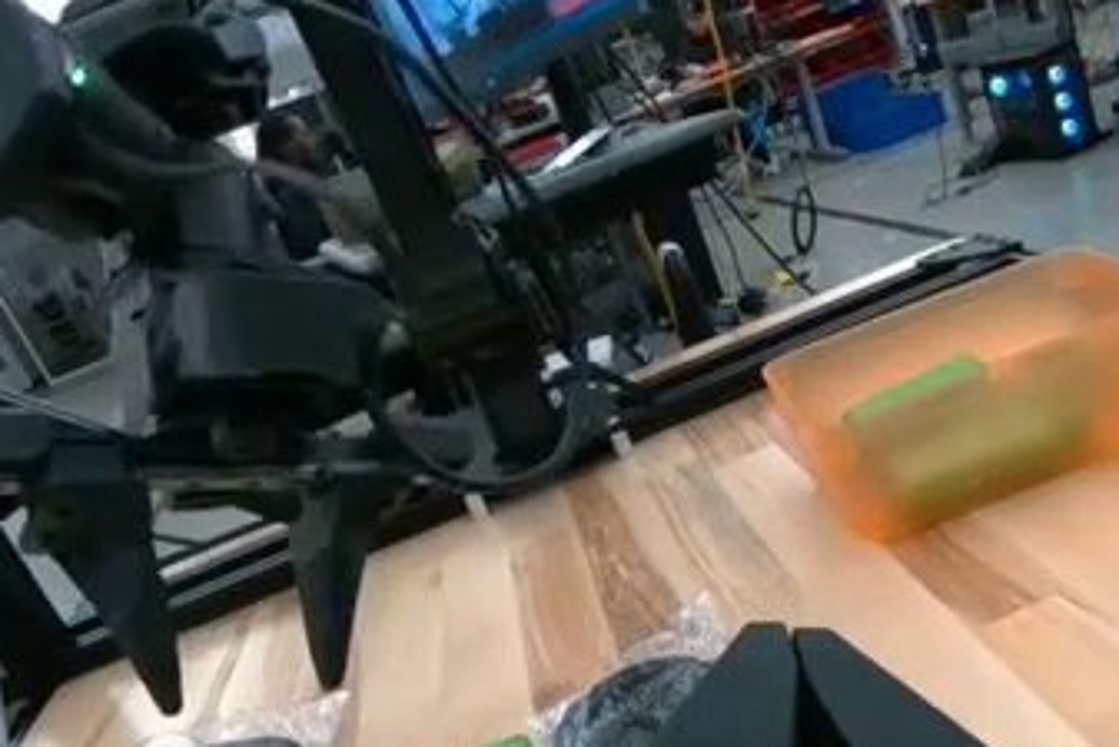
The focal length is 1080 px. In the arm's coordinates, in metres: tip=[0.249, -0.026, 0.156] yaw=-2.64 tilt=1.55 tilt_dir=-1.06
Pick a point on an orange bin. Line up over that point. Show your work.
Orange bin: at (1014, 380)
Going straight down, the gripper lands: below the picture
Offset right in the picture ~ 0.098 m
Offset up in the picture ~ 0.365 m
Picture right, in the arm's axes = (cos(yaw), sin(yaw)) = (cos(-2.64), sin(-2.64)) = (-0.877, -0.481)
Picture up, in the arm's axes = (-sin(yaw), cos(yaw)) = (0.481, -0.877)
Move = offset right * picture right + offset up * picture up = 0.098 * (-0.877, -0.481) + 0.365 * (0.481, -0.877) = (0.090, -0.367) m
New position = tip + move = (0.249, -0.026) + (0.090, -0.367) = (0.339, -0.393) m
Length of the move = sqrt(0.090**2 + (-0.367)**2) = 0.378 m
Lined up before moving (within 0.02 m)? 0.378 >= 0.02, so no
